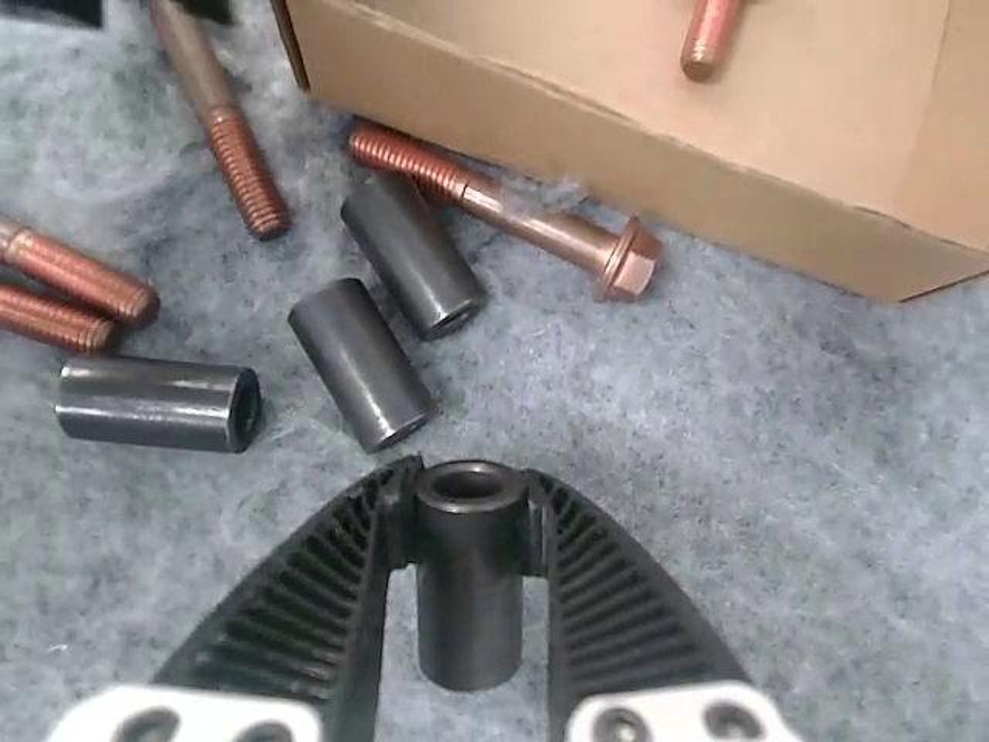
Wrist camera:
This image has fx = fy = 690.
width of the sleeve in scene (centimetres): 2
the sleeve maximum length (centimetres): 4
